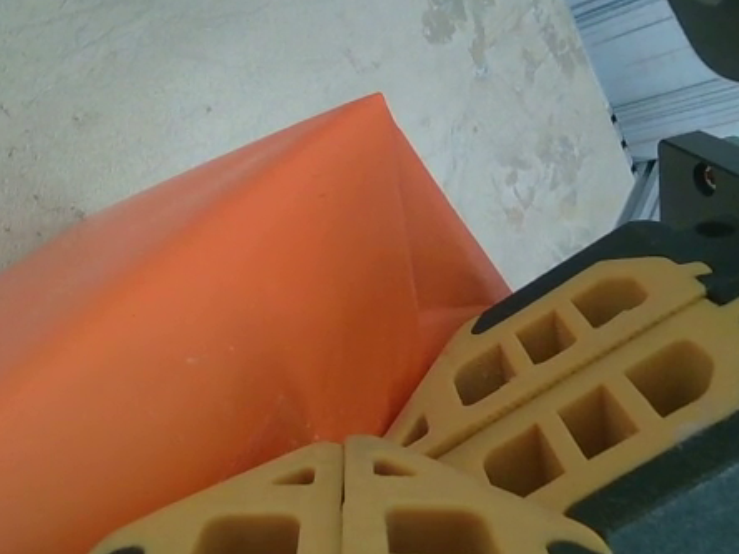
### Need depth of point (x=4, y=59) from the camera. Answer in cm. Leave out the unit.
21.3

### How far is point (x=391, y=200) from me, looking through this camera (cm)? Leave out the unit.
12.1

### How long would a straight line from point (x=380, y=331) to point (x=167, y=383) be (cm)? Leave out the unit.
4.3

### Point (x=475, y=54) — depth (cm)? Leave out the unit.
44.2

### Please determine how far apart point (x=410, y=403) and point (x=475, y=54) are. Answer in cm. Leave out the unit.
37.6

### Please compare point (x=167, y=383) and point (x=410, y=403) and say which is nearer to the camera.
point (x=167, y=383)

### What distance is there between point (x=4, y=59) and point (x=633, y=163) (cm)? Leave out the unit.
62.8

